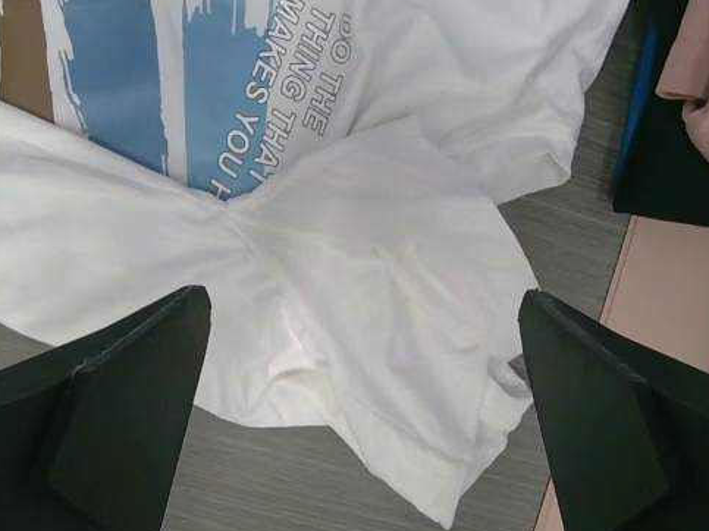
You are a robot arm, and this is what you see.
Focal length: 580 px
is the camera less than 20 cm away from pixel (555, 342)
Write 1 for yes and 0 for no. 1
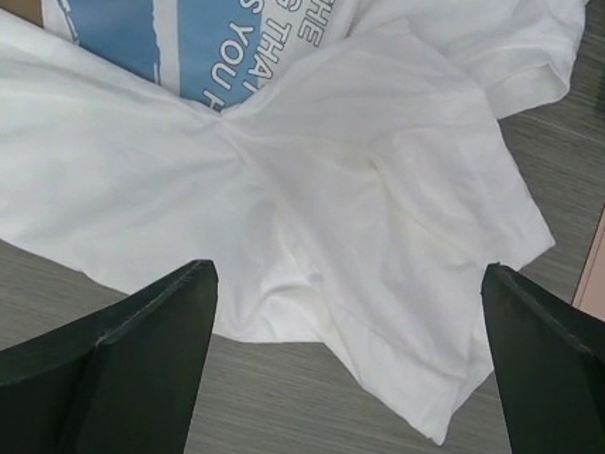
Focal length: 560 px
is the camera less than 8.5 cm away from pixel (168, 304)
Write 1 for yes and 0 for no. 0
